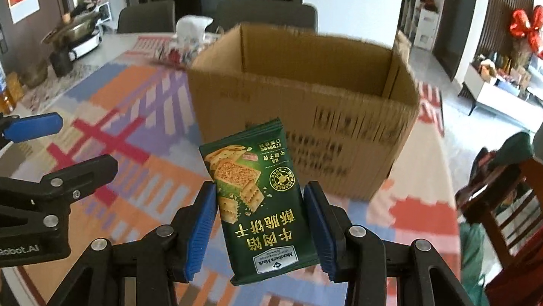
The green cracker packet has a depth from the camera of 0.111 m.
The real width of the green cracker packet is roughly 0.042 m.
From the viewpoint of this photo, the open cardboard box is 0.198 m away.
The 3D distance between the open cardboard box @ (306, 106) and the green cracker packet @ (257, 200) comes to 0.110 m.
